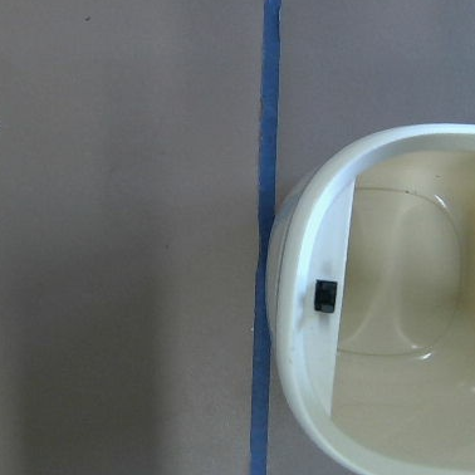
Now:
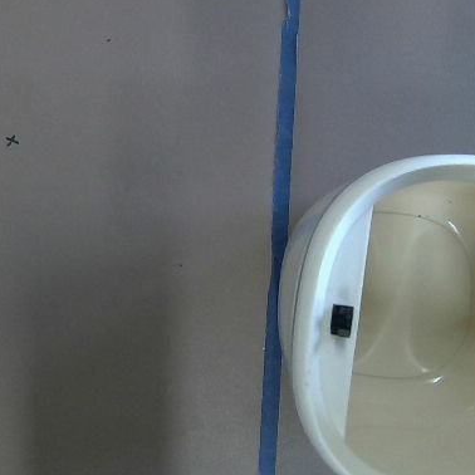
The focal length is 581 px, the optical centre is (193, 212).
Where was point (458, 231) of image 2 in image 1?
[446, 206]
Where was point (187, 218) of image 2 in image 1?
[172, 199]
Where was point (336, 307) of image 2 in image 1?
[319, 282]
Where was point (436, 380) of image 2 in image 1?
[426, 356]
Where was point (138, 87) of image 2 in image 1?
[119, 66]
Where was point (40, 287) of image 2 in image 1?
[25, 272]
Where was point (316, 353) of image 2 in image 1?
[299, 330]
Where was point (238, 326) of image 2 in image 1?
[226, 307]
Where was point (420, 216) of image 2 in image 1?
[408, 192]
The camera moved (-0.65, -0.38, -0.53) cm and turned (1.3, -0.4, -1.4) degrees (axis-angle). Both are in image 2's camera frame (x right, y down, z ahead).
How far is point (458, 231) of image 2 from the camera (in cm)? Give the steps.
In image 1: (446, 206)
Lens distortion: small
With the camera's turn undone = (446, 206) rotated by (-1.3, 0.4, 1.4) degrees = (451, 225)
Parallax in x = 451 - 458 = -7 px, too small to triangulate
Estimated depth ≈ 33.9 cm
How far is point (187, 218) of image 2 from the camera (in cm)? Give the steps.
In image 1: (172, 199)
Lens distortion: small
With the camera's turn undone = (172, 199) rotated by (-1.3, 0.4, 1.4) degrees = (176, 212)
Parallax in x = 176 - 187 = -11 px
Pixels from centre = 176 - 193 = -17 px
Depth = (focal length × move right - pixels from centre × move ahead) / parallax = (581 × (-0.65) - (-17) × (-0.53)) / (-11) = (-377.65 - 9.01) / (-11) = -386.66 / (-11) = 35.2 cm
